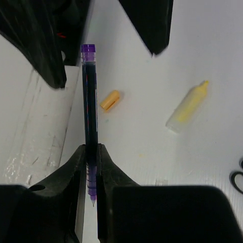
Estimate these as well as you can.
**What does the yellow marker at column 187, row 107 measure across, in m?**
roughly 0.029 metres

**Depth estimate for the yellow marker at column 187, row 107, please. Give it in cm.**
roughly 32.6 centimetres

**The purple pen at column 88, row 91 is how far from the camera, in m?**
roughly 0.132 metres

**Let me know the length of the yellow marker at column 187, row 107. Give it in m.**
roughly 0.103 metres

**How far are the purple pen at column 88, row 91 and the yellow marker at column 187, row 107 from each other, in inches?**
roughly 9.7 inches

